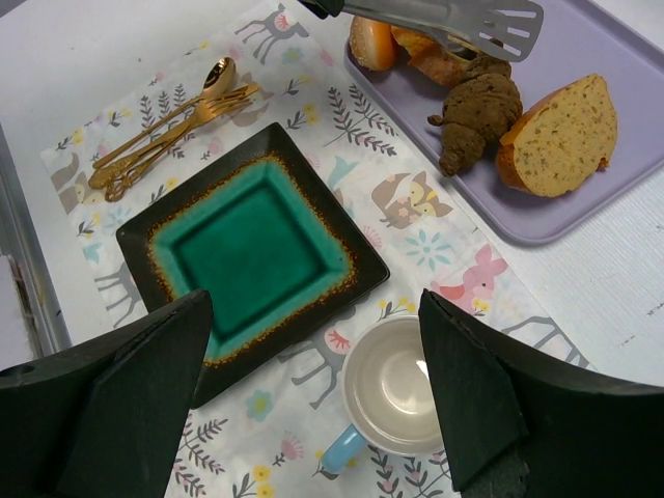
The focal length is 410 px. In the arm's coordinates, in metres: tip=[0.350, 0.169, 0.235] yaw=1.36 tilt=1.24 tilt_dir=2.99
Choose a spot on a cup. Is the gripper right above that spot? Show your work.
Cup: pixel (386, 388)
Going straight down, the gripper lands at: (356, 344)
Offset right in the image ~ 0.016 m
Offset up in the image ~ -0.025 m
Image right, in the arm's axes = (cos(yaw), sin(yaw)) = (cos(1.36), sin(1.36)) = (0.209, 0.978)
Image up, in the arm's axes = (-sin(yaw), cos(yaw)) = (-0.978, 0.209)
Move = offset right * image right + offset up * image up = 0.016 * (0.209, 0.978) + (-0.025) * (-0.978, 0.209) = (0.028, 0.010) m
Goal = tip + move = (0.350, 0.169) + (0.028, 0.010) = (0.378, 0.179) m
Length of the move = sqrt(0.028**2 + 0.010**2) = 0.030 m
Lined up (within 0.02 m)? 0.030 >= 0.02, so no
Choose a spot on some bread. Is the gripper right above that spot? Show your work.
Bread: pixel (563, 140)
Going straight down, the gripper lands at: (356, 344)
Offset right in the image ~ 0.167 m
Offset up in the image ~ 0.167 m
Image right, in the arm's axes = (cos(yaw), sin(yaw)) = (cos(1.36), sin(1.36)) = (0.209, 0.978)
Image up, in the arm's axes = (-sin(yaw), cos(yaw)) = (-0.978, 0.209)
Move = offset right * image right + offset up * image up = 0.167 * (0.209, 0.978) + 0.167 * (-0.978, 0.209) = (-0.128, 0.198) m
Goal = tip + move = (0.350, 0.169) + (-0.128, 0.198) = (0.222, 0.367) m
Length of the move = sqrt((-0.128)**2 + 0.198**2) = 0.236 m
Lined up (within 0.02 m)? 0.236 >= 0.02, so no
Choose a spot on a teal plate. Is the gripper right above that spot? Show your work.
Teal plate: pixel (254, 232)
Going straight down, the gripper lands at: (356, 344)
Offset right in the image ~ -0.110 m
Offset up in the image ~ 0.123 m
Image right, in the arm's axes = (cos(yaw), sin(yaw)) = (cos(1.36), sin(1.36)) = (0.209, 0.978)
Image up, in the arm's axes = (-sin(yaw), cos(yaw)) = (-0.978, 0.209)
Move = offset right * image right + offset up * image up = -0.110 * (0.209, 0.978) + 0.123 * (-0.978, 0.209) = (-0.143, -0.082) m
Goal = tip + move = (0.350, 0.169) + (-0.143, -0.082) = (0.207, 0.087) m
Length of the move = sqrt((-0.143)**2 + (-0.082)**2) = 0.165 m
Lined up (within 0.02 m)? 0.165 >= 0.02, so no
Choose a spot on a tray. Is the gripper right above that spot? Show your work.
Tray: pixel (582, 42)
Going straight down, the gripper lands at: (356, 344)
Offset right in the image ~ 0.218 m
Offset up in the image ~ 0.298 m
Image right, in the arm's axes = (cos(yaw), sin(yaw)) = (cos(1.36), sin(1.36)) = (0.209, 0.978)
Image up, in the arm's axes = (-sin(yaw), cos(yaw)) = (-0.978, 0.209)
Move = offset right * image right + offset up * image up = 0.218 * (0.209, 0.978) + 0.298 * (-0.978, 0.209) = (-0.246, 0.275) m
Goal = tip + move = (0.350, 0.169) + (-0.246, 0.275) = (0.104, 0.444) m
Length of the move = sqrt((-0.246)**2 + 0.275**2) = 0.369 m
Lined up (within 0.02 m)? 0.369 >= 0.02, so no
